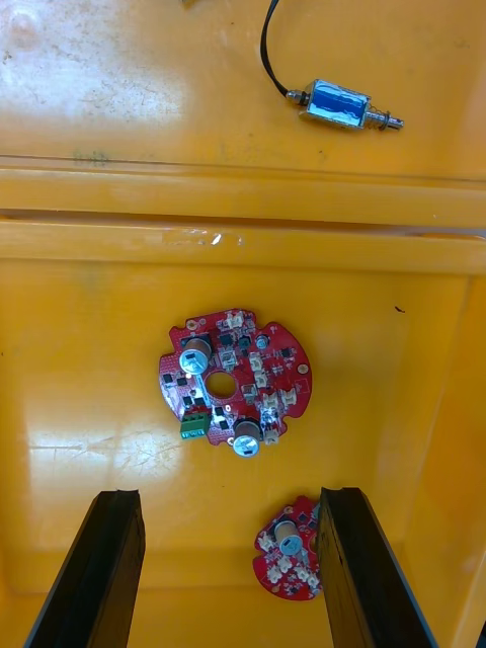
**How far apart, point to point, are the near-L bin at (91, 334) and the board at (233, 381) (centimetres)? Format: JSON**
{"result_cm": 8.8}

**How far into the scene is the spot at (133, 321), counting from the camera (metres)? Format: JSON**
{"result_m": 0.231}

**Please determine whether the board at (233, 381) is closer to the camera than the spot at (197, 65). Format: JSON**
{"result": false}

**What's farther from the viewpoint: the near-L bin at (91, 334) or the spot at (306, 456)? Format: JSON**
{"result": "spot at (306, 456)"}

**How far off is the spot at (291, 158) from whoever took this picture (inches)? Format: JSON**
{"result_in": 8.2}

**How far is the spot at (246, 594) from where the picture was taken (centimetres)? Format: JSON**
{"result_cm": 30.4}

